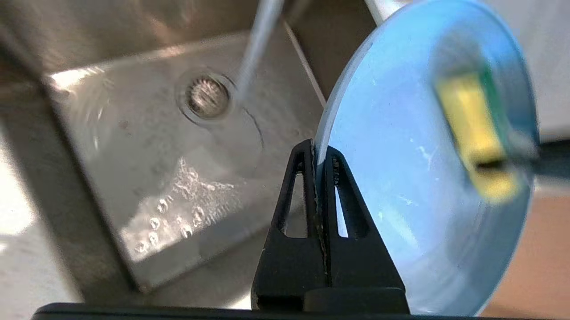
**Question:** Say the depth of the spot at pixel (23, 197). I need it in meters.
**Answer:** About 0.250m.

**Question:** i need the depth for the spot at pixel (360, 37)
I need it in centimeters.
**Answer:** About 47.9cm.

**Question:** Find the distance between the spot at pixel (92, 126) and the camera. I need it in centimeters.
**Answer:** About 44.7cm.

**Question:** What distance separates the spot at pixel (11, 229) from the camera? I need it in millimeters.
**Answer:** About 243mm.

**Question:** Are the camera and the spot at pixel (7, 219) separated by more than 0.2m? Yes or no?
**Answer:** Yes.

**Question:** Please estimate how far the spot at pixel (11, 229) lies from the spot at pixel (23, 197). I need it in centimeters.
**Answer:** About 2.7cm.

